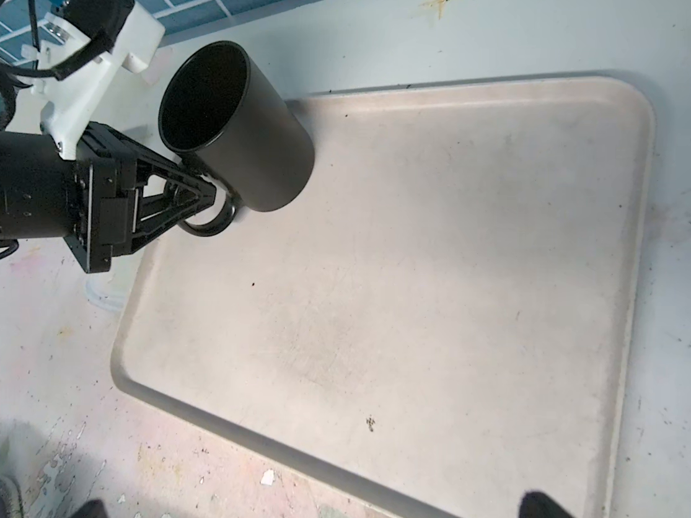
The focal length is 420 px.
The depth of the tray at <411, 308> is twenty-nine centimetres.
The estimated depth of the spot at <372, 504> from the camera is twenty-six centimetres.
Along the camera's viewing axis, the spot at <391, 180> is thirty-two centimetres out.
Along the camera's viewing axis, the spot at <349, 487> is twenty-seven centimetres out.
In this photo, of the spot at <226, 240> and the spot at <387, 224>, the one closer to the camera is the spot at <387, 224>.
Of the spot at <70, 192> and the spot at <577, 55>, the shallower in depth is the spot at <70, 192>.
